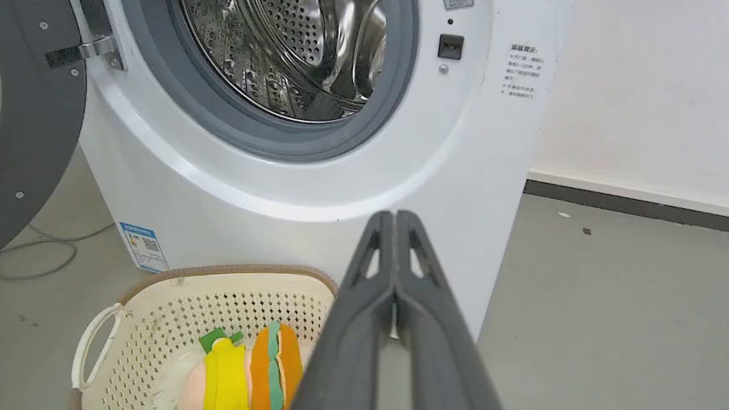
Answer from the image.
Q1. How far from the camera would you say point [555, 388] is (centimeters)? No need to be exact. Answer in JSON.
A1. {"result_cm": 63}

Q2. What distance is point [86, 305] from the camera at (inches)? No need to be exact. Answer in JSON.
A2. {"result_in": 30}

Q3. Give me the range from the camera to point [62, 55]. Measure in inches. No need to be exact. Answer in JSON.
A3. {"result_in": 18}

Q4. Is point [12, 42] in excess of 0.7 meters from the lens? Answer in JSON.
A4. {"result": false}

